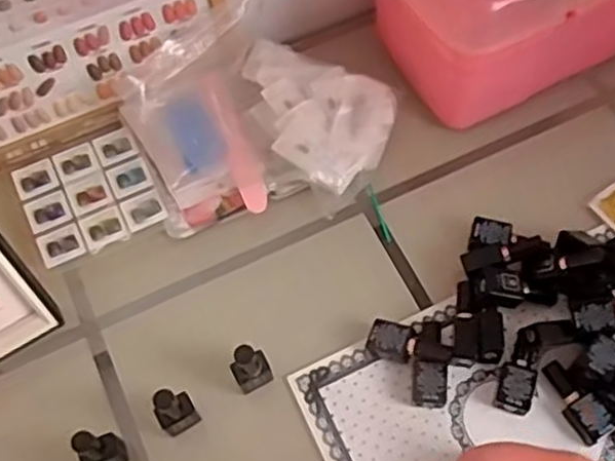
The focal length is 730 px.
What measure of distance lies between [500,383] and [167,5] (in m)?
0.482

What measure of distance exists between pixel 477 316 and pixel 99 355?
0.361m

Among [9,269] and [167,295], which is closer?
[9,269]

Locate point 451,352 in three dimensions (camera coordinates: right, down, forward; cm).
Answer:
(12.9, 11.0, 64.4)

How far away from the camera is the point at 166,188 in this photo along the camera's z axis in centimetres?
75.8

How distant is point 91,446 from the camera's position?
0.601 m

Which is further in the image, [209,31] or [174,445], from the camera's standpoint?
[209,31]

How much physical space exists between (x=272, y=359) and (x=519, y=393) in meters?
0.228

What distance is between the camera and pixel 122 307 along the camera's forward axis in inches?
28.49

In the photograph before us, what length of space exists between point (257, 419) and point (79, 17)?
407 millimetres

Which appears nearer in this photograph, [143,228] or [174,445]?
[174,445]

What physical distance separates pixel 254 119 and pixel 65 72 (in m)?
0.193

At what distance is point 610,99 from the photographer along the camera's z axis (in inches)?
31.80

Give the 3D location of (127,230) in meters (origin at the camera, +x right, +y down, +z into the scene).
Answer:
(-0.180, 0.000, 0.744)

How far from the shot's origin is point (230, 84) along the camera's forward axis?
787mm

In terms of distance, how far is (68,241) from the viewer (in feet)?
2.422

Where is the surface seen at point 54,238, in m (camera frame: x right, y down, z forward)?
(-0.251, 0.009, 0.740)

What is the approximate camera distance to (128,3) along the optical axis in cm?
70.6

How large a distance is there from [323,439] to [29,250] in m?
0.347

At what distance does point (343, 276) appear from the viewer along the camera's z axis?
0.729 meters

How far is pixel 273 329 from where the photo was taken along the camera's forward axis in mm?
701
